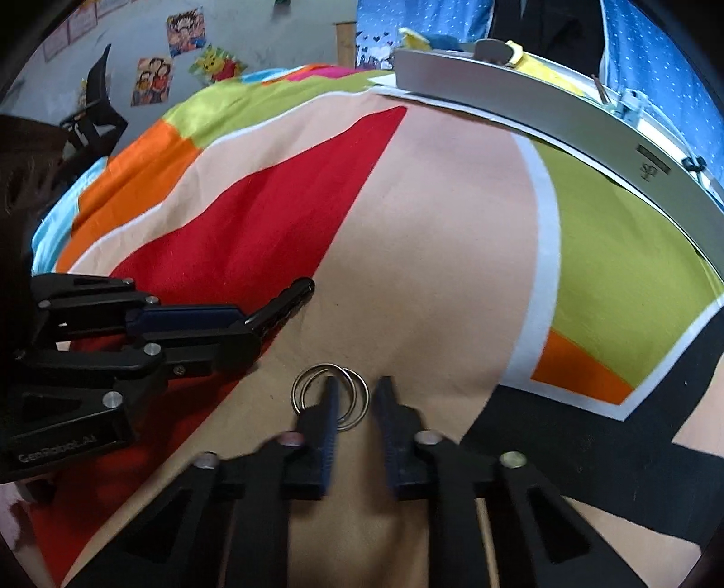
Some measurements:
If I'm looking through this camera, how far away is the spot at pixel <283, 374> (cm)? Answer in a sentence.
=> Along the camera's viewing axis, the spot at pixel <283, 374> is 11.3 cm out.
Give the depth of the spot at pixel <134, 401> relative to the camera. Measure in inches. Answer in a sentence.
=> From where the picture was taken, the spot at pixel <134, 401> is about 2.4 in away.
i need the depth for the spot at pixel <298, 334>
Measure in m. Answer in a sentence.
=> The distance between the lens and the spot at pixel <298, 334> is 0.120 m.
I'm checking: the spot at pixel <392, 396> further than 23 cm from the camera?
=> No
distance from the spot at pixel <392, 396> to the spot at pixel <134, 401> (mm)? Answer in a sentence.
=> The Euclidean distance from the spot at pixel <392, 396> to the spot at pixel <134, 401> measures 90 mm.
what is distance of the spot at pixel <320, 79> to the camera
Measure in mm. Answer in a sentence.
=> Measured from the camera, the spot at pixel <320, 79> is 276 mm away.
